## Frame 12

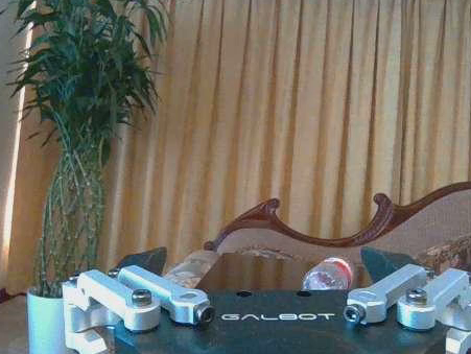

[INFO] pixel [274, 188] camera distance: 2.7 meters
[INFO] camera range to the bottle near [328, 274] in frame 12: 0.6 meters
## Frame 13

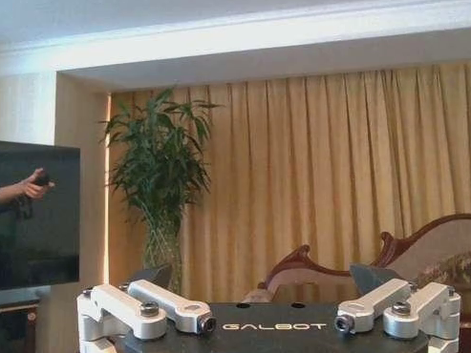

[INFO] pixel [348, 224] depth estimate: 3.1 meters
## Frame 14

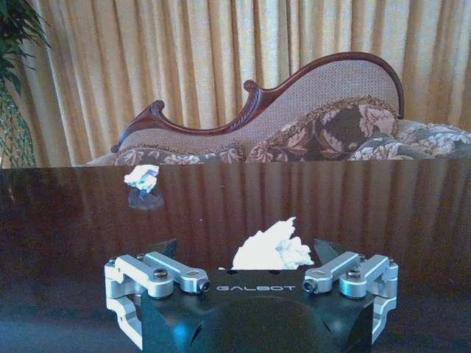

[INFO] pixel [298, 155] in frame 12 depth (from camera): 2.7 meters
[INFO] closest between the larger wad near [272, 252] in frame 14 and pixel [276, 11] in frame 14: the larger wad near [272, 252] in frame 14
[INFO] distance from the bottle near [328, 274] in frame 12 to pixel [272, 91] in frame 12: 2.2 meters
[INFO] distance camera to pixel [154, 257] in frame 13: 2.7 meters
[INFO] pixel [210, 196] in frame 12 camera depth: 2.8 meters
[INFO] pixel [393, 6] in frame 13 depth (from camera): 2.5 meters
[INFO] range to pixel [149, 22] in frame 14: 2.1 meters
